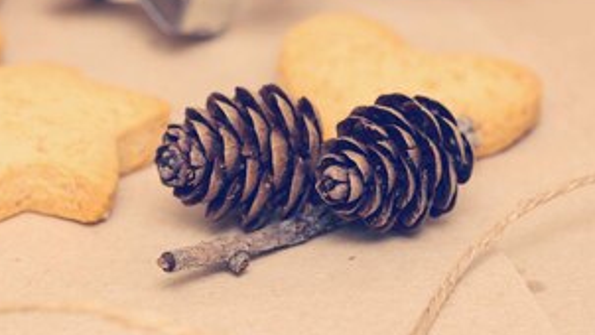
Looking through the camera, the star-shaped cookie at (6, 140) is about 425 mm away.
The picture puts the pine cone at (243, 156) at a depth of 408 mm.
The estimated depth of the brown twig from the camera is 406 mm.
